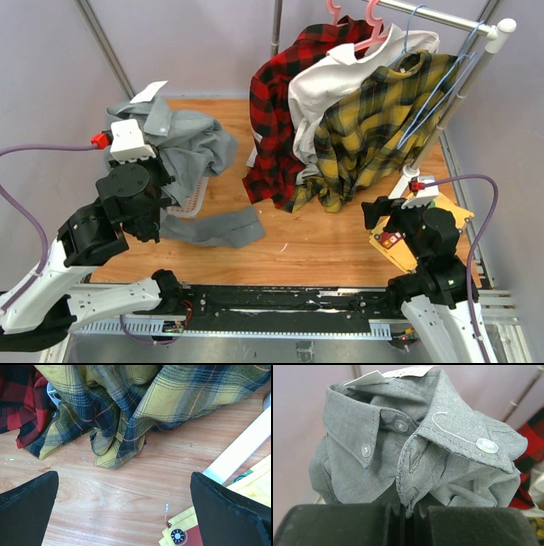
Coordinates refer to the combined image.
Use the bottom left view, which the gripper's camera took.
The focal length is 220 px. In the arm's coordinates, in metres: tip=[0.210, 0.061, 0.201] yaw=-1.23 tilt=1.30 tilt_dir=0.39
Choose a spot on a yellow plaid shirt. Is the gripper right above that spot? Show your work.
Yellow plaid shirt: at (140, 374)
Going straight down, the gripper lands at: (151, 517)
Gap right in the picture ≈ 0.002 m
Gap up in the picture ≈ 0.167 m
Picture right, in the arm's axes = (cos(yaw), sin(yaw)) = (cos(-1.23), sin(-1.23)) = (0.334, -0.942)
Picture up, in the arm's axes = (-sin(yaw), cos(yaw)) = (0.942, 0.334)
Move = gap right × picture right + gap up × picture up = 0.002 × (0.334, -0.942) + 0.167 × (0.942, 0.334) = (0.158, 0.054) m
Target = tip + move = (0.210, 0.061) + (0.158, 0.054) = (0.368, 0.115) m
Length of the move = √(0.158² + 0.054²) = 0.167 m
Lined up (within 0.02 m)? 0.167 ≥ 0.02, so no
